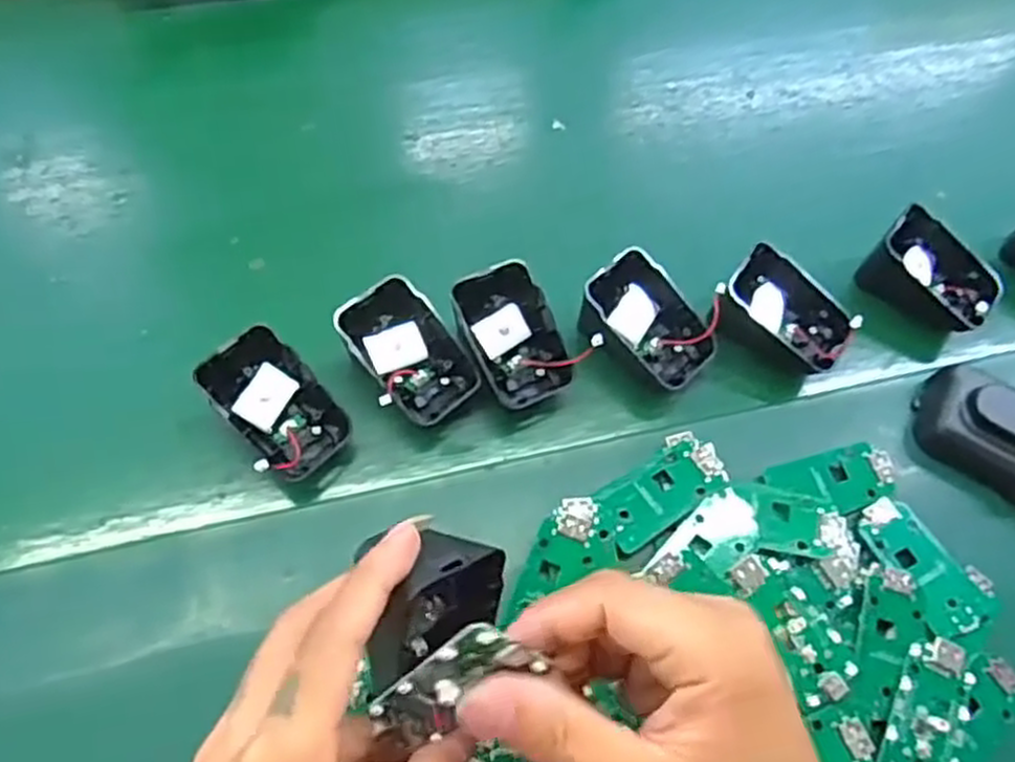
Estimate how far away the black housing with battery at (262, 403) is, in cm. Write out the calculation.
Edges: (227, 344), (319, 475)
Actual size ≈ 7.3 cm
Size in pixels = √((319 - 227)² + (475 - 344)²) = 160 px
Focal length ≈ 810 px
Depth = focal length · actual size / size in pixels = 810 · 7.3 / 160 = 37.0 cm
